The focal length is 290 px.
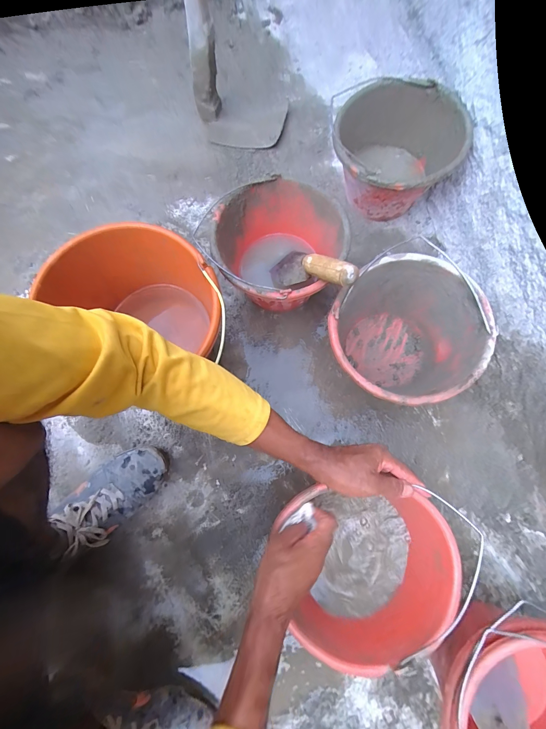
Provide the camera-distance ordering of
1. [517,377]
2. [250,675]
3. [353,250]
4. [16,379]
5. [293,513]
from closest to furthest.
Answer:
[16,379] → [250,675] → [293,513] → [517,377] → [353,250]

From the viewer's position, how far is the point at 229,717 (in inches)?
9.82

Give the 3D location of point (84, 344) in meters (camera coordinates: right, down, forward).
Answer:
(-0.153, -0.016, 0.238)

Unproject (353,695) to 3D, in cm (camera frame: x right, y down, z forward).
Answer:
(13.6, 55.7, 49.3)

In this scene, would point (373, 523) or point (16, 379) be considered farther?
point (373, 523)

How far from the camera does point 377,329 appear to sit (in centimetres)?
63.0

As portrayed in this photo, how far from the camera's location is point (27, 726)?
31.0 cm

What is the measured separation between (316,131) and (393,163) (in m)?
0.238

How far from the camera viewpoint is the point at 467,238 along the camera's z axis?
2.036 feet

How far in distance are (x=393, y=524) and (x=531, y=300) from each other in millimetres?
454

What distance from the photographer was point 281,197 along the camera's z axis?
0.577m

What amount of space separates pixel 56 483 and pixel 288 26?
4.624 feet

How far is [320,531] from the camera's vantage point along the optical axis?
37.1 centimetres

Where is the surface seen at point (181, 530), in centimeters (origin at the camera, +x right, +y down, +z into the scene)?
(-17.0, 30.7, 54.4)

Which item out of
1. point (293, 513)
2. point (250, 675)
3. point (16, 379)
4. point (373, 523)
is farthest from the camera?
point (373, 523)

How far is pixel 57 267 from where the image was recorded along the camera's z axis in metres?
0.637

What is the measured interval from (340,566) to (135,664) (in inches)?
15.74

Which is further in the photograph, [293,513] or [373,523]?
[373,523]

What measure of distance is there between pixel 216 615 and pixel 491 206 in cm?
90.4

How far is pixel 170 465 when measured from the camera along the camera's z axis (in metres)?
0.568

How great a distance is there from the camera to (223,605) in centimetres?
52.4

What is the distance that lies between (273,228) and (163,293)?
0.897ft
